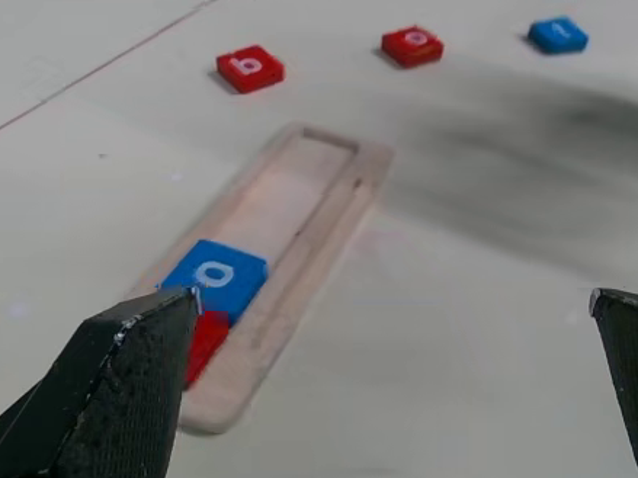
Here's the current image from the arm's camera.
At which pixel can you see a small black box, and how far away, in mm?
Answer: I can't answer that: there isn't a small black box in the photo.
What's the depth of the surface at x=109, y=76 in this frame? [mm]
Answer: approximately 353 mm
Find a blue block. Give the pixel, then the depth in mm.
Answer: x=558, y=34, 408 mm
